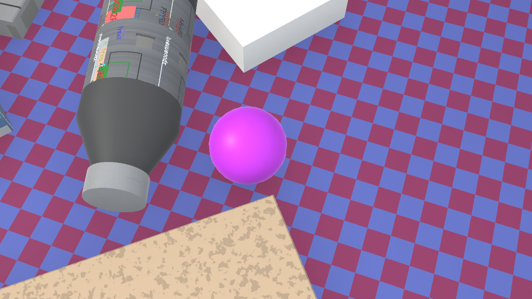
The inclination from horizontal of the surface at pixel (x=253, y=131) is 10°.
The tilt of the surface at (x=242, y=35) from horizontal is 0°.
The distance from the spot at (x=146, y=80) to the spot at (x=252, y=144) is 0.060 meters.
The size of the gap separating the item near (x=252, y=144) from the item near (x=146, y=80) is 0.016 meters.
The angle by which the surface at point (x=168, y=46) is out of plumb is 45°.
